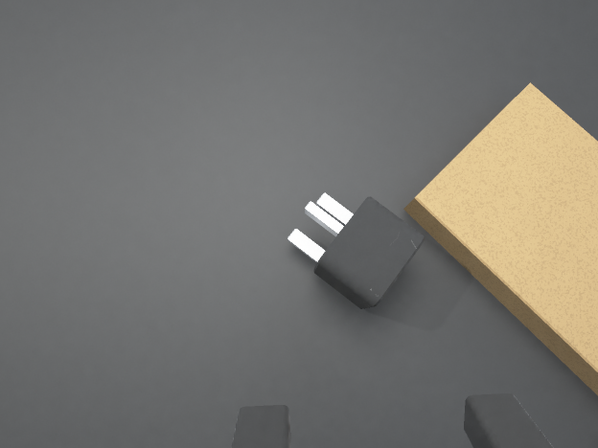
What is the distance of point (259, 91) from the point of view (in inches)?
9.18

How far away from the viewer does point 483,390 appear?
0.202 meters

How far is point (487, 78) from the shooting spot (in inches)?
9.36

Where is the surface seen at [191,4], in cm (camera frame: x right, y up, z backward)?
(-5.9, 12.1, -24.4)

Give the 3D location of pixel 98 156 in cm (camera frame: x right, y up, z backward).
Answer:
(-10.0, 3.4, -22.4)

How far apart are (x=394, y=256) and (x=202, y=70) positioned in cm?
14.4

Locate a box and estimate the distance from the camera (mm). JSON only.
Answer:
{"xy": [588, 266], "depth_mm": 193}

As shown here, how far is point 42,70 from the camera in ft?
0.766

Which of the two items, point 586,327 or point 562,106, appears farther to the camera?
point 562,106

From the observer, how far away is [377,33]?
24.2 cm

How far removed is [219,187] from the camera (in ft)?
0.726

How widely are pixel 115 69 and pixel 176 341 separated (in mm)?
144

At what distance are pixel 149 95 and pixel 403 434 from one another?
0.681ft

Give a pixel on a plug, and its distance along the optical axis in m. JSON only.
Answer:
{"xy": [359, 248], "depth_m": 0.174}

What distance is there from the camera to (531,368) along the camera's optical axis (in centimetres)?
20.4

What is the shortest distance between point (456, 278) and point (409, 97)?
0.323 ft

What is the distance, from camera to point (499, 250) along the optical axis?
7.65 inches
